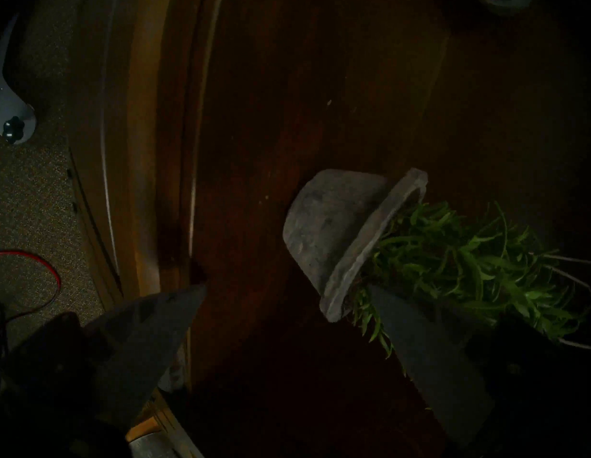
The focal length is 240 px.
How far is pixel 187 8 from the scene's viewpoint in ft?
0.200

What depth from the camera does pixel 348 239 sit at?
0.111 meters

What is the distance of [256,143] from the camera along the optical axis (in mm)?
105

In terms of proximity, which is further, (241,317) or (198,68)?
(241,317)

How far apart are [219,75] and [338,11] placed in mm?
73

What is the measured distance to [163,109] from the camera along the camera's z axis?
0.076 metres

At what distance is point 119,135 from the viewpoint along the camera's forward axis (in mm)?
85

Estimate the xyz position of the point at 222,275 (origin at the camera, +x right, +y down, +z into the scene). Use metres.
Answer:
(-0.043, 0.027, 0.133)

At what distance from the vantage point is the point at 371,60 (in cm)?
13.6

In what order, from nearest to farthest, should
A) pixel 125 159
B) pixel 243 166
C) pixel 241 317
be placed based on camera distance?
1. pixel 125 159
2. pixel 243 166
3. pixel 241 317

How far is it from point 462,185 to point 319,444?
30.6 cm

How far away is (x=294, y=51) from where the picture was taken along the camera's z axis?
9.4 cm

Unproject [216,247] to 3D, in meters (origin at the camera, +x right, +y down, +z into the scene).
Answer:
(-0.041, 0.010, 0.119)

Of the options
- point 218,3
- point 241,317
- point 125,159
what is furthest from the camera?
point 241,317

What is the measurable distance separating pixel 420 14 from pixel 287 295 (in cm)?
26.7

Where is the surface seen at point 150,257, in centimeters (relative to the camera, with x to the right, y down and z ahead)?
(-6.9, 1.4, 10.4)

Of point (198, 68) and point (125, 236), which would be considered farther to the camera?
point (125, 236)

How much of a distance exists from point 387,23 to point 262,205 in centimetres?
14.3

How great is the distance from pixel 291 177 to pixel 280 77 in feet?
0.176

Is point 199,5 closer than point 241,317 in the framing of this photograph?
Yes

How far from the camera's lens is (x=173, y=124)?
8.1 centimetres

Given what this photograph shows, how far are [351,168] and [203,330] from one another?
16.1 centimetres

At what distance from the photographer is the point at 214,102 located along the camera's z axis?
81 millimetres
